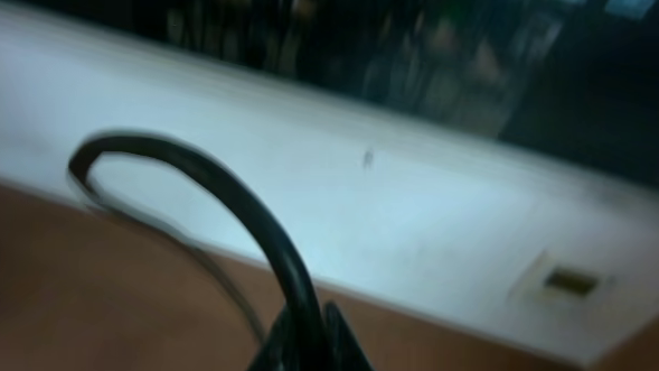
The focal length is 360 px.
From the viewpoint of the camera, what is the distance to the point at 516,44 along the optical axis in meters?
0.513

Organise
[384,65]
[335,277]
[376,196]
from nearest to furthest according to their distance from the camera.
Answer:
[384,65], [376,196], [335,277]

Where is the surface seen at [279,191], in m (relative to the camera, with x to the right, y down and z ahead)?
(-0.093, 0.010, 0.670)

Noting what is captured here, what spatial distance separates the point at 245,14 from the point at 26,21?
0.381 meters

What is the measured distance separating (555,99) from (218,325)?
674 mm

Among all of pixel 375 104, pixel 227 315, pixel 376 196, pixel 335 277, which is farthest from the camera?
pixel 335 277

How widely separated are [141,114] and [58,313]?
1.234ft

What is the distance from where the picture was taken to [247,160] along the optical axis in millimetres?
646

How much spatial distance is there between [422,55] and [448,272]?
40.5cm

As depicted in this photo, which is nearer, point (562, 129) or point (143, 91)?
point (562, 129)

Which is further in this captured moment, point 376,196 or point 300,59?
point 376,196

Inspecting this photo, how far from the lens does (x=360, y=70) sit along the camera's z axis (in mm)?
571

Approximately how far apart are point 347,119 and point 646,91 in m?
0.417

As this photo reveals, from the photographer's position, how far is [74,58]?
0.597m

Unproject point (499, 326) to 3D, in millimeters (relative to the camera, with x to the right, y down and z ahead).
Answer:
(354, 294, 763)

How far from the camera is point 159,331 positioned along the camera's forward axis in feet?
2.066

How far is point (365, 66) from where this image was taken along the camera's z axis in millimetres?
567

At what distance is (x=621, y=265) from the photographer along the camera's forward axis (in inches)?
24.49

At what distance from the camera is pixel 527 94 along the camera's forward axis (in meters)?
0.548

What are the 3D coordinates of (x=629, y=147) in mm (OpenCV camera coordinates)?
(455, -58, 565)

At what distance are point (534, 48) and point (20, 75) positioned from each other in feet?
2.807

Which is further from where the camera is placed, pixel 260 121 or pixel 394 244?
pixel 394 244

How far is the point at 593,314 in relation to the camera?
69.4 centimetres
